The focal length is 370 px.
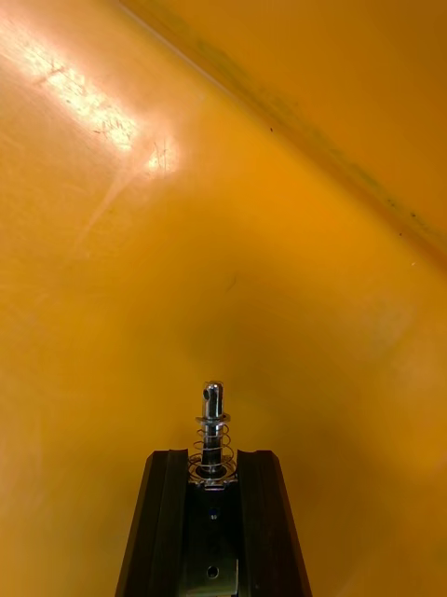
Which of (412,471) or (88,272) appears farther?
(412,471)

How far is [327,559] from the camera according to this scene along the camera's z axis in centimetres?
13.6

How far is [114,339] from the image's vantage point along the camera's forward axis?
4.48 inches

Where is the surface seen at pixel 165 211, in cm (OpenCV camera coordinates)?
(-1.5, -2.3, 11.0)

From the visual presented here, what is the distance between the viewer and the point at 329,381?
12.5 cm

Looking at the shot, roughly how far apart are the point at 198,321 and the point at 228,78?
0.072 meters

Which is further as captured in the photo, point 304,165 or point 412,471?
point 412,471

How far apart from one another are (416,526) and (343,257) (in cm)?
10.7

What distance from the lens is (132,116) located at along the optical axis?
0.343ft

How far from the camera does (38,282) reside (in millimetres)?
108

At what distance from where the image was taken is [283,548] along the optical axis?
0.072m

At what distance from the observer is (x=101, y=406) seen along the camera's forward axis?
0.382ft

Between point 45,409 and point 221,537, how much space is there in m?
0.065

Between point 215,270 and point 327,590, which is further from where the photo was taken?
point 327,590

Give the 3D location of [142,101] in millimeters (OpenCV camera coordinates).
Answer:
(-21, -54, 104)

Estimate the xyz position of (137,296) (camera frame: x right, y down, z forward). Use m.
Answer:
(-0.024, 0.002, 0.113)

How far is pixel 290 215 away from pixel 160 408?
0.243ft

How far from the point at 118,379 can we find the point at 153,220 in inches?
2.00

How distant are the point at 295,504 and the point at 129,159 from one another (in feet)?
0.425

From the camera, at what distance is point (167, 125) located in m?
0.106

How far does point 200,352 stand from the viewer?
11.8 centimetres
